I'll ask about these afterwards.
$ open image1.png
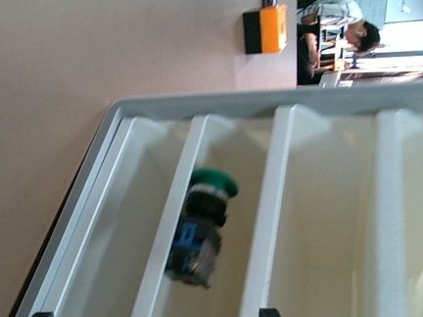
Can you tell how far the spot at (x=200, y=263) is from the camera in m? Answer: 0.241 m
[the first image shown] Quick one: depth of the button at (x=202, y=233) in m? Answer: 0.248 m
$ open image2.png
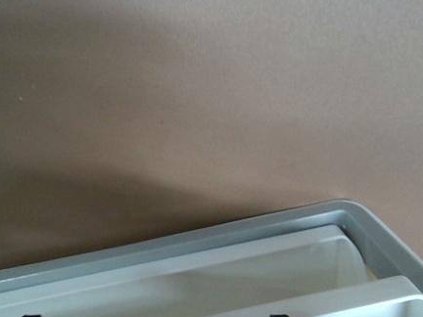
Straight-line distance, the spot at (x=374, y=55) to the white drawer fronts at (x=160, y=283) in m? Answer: 0.159 m
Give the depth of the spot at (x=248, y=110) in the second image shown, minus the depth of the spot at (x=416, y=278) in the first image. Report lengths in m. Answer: -0.053 m
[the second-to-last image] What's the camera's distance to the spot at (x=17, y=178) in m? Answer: 0.233 m
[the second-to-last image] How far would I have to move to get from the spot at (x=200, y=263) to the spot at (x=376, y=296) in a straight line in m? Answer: 0.101 m
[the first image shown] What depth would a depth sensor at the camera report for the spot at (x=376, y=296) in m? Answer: 0.195 m
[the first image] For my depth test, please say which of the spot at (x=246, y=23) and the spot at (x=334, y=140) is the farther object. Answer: The spot at (x=246, y=23)
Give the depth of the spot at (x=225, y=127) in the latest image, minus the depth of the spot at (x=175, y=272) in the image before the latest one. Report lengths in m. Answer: -0.038 m
